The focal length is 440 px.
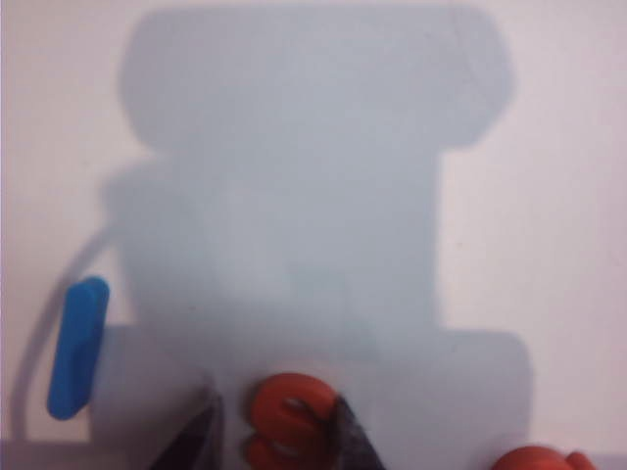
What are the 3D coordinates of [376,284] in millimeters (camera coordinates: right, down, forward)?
(12, 11, 96)

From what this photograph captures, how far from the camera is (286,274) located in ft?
0.317

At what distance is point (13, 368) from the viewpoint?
0.101 meters

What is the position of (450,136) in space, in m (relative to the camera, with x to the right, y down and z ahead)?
(0.027, -0.020, 0.092)

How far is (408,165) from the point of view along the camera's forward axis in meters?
0.093

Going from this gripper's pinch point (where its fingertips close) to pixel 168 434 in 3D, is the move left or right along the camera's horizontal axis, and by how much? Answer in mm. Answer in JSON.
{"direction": "left", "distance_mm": 25}

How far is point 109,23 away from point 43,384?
0.080m

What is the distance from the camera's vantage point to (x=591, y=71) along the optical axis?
0.090m

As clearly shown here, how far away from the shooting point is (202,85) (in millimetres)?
93

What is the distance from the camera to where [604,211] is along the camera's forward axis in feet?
0.306

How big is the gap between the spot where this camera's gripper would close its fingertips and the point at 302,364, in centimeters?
1.0

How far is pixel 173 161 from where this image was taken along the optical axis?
0.095 metres

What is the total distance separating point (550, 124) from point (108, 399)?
0.369 feet

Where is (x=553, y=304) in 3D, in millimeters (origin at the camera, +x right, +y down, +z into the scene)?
(50, 15, 96)

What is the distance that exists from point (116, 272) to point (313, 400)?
0.167 ft

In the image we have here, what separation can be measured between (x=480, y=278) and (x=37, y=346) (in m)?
0.099

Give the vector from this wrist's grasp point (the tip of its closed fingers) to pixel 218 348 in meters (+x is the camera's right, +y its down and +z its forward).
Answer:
(-0.013, -0.012, 0.003)

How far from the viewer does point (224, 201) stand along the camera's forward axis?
0.312 ft

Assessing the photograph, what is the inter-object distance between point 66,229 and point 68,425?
0.045 meters

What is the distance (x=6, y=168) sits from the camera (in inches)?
3.77

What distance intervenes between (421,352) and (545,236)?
1.42 inches
